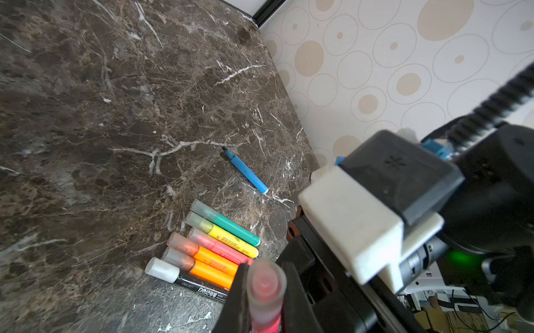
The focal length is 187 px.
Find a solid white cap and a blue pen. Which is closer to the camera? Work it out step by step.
Solid white cap: pixel (161, 270), depth ≈ 19.6 cm
Blue pen: pixel (247, 171), depth ≈ 34.8 cm
Comparison: 19.6 < 34.8
Closer to the camera: solid white cap
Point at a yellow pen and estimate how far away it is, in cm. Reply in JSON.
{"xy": [234, 240], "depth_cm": 27.8}
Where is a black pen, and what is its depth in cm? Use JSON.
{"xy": [202, 289], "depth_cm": 22.3}
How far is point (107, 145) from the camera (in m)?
0.204
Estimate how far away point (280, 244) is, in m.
0.378
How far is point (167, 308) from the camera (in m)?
0.202
